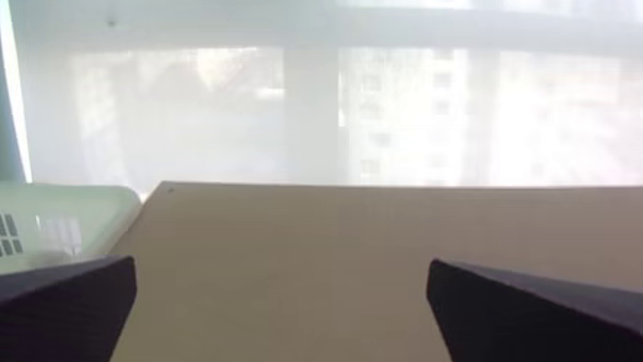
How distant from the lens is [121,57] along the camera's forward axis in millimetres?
802

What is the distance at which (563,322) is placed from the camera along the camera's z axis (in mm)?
65

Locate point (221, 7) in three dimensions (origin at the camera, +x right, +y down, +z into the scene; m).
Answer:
(-0.158, -0.278, 0.763)

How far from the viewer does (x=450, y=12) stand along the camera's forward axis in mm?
749

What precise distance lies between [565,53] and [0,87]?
104.5cm

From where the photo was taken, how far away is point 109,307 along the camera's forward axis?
0.293 feet

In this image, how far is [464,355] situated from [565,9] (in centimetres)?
80.3

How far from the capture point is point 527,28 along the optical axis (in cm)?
74.9

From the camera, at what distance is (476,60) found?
2.548 ft

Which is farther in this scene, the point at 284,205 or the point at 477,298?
the point at 284,205

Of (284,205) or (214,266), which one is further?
(284,205)

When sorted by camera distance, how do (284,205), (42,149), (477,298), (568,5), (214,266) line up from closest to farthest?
1. (477,298)
2. (214,266)
3. (284,205)
4. (568,5)
5. (42,149)

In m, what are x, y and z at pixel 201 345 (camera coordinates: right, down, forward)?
(-0.088, 0.124, 0.355)

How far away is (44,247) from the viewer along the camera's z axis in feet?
2.014

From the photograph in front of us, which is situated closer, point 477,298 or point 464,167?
point 477,298

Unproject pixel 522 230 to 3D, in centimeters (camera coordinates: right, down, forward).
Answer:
(21.2, 5.4, 49.8)

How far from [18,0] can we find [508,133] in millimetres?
917

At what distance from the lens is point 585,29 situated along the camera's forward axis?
739mm

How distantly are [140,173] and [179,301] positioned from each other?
1.771 feet

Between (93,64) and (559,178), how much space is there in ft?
2.810

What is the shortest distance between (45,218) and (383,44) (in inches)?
22.43

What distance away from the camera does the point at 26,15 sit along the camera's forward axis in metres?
0.773

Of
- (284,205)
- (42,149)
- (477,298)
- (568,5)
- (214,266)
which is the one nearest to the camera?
(477,298)
